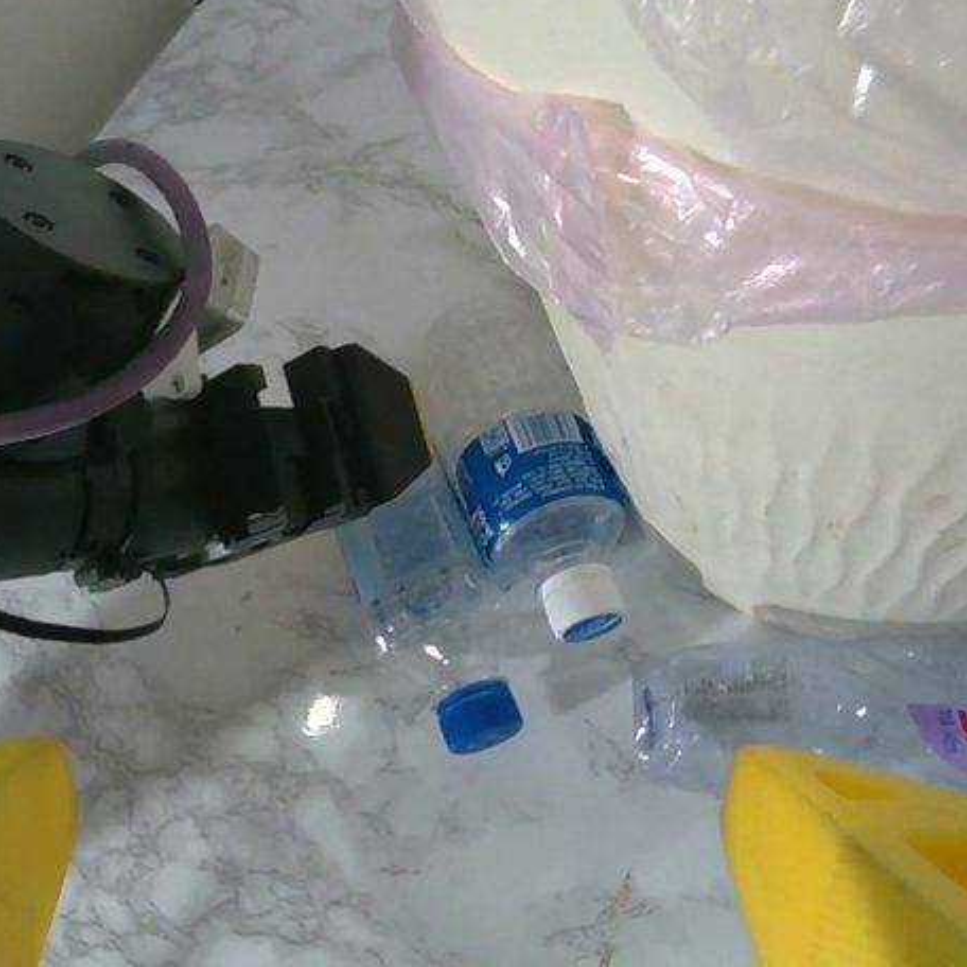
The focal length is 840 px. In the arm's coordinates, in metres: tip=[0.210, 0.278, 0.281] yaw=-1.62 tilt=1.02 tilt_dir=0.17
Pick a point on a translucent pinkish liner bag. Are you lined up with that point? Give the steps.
Translucent pinkish liner bag: pixel (713, 244)
Where the gripper would land, going straight down: (637, 924)
Gap right in the image: about 0.048 m
Gap up in the image: about 0.083 m
Image right, in the arm's axes = (cos(yaw), sin(yaw)) = (cos(-1.62), sin(-1.62)) = (-0.049, -0.999)
Image up, in the arm's axes = (-sin(yaw), cos(yaw)) = (0.999, -0.049)
Move = gap right * image right + gap up * image up = 0.048 * (-0.049, -0.999) + 0.083 * (0.999, -0.049) = (0.081, -0.052) m
New position = tip + move = (0.210, 0.278) + (0.081, -0.052) = (0.291, 0.226) m
Length of the move = sqrt(0.081^2 + (-0.052)^2) = 0.096 m
Lined up (within 0.02 m)? 0.096 >= 0.02, so no
